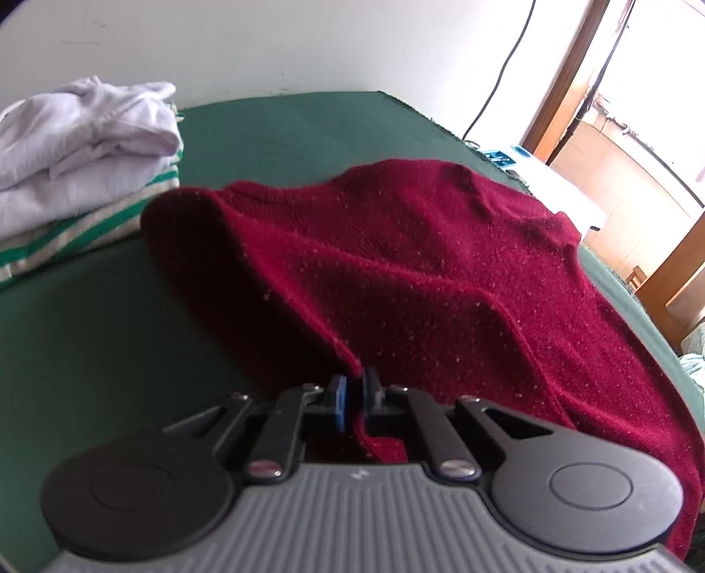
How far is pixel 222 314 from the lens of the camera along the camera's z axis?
16.7 centimetres

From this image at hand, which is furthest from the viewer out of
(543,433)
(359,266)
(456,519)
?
(359,266)

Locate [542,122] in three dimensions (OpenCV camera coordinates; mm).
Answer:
(710, -663, 996)

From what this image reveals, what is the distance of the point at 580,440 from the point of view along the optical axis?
6.5cm

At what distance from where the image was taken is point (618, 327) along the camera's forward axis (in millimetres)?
269

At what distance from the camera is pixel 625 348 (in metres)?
0.254

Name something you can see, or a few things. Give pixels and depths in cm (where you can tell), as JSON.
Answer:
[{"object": "dark red knitted garment", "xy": [418, 265]}, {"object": "green tabletop", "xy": [287, 132], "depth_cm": 35.0}]

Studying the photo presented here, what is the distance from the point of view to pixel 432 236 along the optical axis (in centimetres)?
26.4

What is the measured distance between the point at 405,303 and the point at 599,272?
13.22 inches

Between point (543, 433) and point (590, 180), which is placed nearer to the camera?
point (543, 433)

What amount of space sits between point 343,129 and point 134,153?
278 millimetres

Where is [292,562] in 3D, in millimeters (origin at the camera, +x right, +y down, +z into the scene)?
(-10, 42, 40)

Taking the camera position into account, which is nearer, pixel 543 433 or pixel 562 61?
pixel 543 433

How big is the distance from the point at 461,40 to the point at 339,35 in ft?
1.074

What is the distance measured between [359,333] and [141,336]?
0.124 meters

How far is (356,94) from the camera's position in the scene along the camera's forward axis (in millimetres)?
511

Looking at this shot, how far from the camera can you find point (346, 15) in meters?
0.391

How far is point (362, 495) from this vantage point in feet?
0.181
